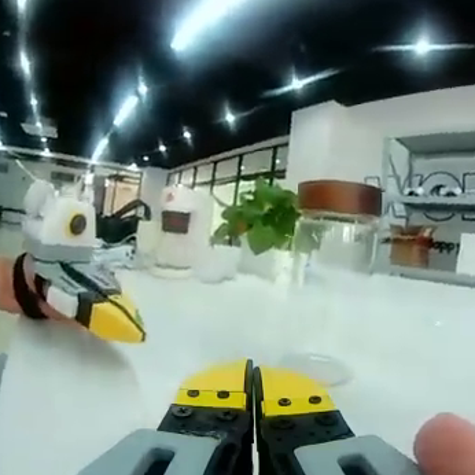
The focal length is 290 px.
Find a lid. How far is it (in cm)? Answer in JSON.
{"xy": [338, 197], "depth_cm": 24.0}
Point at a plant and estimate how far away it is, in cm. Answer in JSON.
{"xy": [264, 214], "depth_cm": 84.3}
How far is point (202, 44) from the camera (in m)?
2.685
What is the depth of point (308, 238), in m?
0.260
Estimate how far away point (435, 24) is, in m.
1.870
